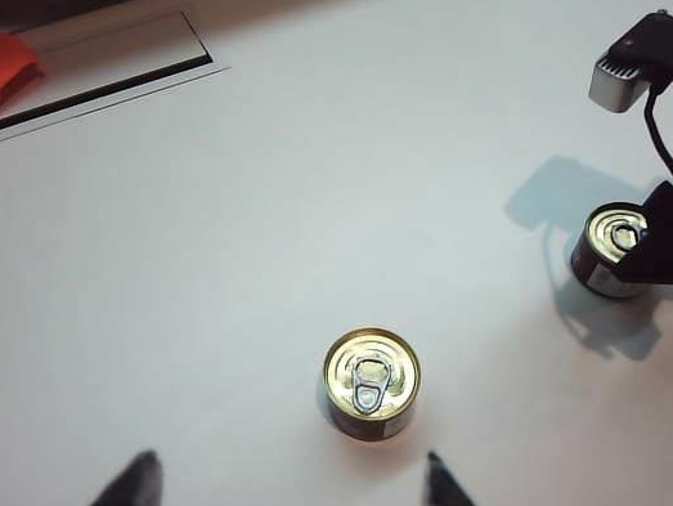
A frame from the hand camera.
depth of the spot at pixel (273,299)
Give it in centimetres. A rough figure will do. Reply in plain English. The z-distance from the camera to the spot at pixel (273,299) is 39 cm.
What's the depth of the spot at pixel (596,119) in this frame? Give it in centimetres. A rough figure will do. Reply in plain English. Relative to the camera, the spot at pixel (596,119) sits at a depth of 48 cm.
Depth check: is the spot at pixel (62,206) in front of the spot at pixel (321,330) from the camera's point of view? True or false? False
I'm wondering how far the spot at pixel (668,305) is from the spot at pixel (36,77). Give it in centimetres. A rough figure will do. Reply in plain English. The straight-line distance between the spot at pixel (36,77) and the spot at pixel (668,305) is 55 cm.
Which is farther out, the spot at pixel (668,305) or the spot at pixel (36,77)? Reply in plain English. Looking at the spot at pixel (668,305) and the spot at pixel (36,77), the one further back is the spot at pixel (36,77).
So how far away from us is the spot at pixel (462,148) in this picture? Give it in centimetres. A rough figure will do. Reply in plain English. Relative to the camera, the spot at pixel (462,148) sits at a depth of 47 cm.
